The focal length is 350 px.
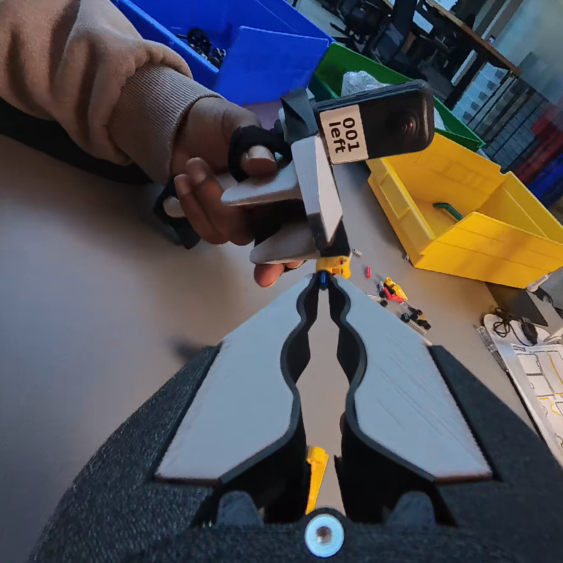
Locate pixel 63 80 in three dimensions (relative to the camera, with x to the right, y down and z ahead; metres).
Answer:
(-0.143, -0.135, 0.277)

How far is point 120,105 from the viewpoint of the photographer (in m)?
0.28

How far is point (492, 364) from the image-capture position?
1.187ft

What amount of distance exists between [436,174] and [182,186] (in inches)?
18.65

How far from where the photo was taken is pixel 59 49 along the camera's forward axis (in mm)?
283

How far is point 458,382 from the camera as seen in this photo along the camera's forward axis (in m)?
0.08

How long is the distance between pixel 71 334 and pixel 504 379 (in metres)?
0.41

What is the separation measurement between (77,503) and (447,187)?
654 millimetres

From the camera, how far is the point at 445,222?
0.58m

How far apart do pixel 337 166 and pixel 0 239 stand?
0.42 m

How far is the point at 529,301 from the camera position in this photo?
51.8cm

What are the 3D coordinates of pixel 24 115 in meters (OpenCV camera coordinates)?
(-0.189, -0.122, 0.308)

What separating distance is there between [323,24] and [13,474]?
5.49m

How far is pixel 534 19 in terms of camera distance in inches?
179.73

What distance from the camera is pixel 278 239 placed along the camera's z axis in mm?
212

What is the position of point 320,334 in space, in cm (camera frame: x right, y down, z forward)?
(3.7, 4.8, 29.2)

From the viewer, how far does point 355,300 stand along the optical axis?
0.11m
